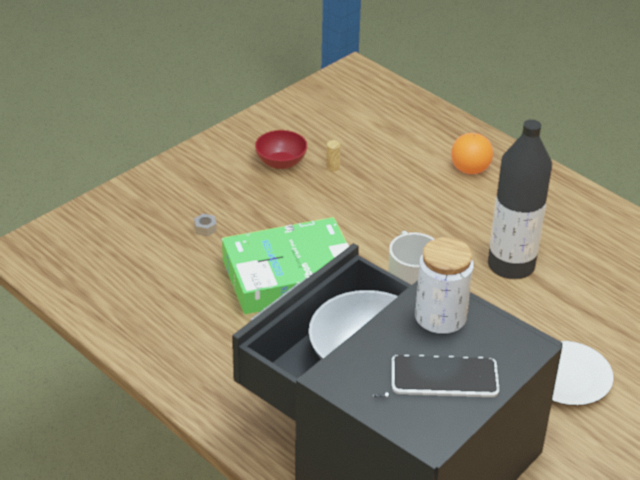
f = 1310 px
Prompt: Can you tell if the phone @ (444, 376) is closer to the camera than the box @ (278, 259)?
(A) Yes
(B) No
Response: (A)

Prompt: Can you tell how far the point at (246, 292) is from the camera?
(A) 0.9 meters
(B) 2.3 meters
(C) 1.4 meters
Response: (B)

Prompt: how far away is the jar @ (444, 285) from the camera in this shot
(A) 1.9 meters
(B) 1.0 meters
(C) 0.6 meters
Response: (A)

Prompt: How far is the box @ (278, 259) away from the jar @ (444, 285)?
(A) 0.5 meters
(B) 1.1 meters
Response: (A)

